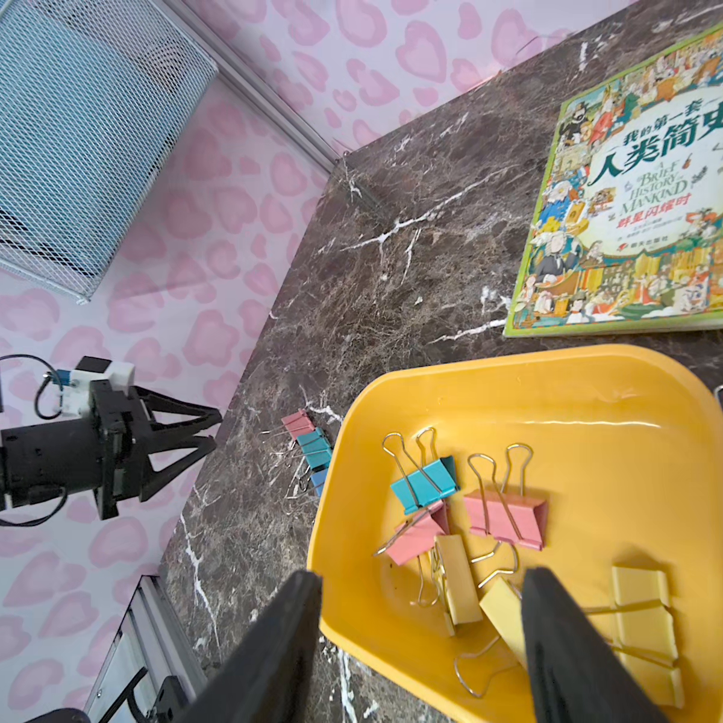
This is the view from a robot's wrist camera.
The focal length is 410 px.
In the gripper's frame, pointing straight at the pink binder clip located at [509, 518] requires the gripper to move down.
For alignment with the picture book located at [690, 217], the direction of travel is right.
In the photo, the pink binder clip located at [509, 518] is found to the right of the gripper.
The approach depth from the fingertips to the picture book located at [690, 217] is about 8.0 in.
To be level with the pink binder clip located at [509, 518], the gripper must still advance 4.7 in.
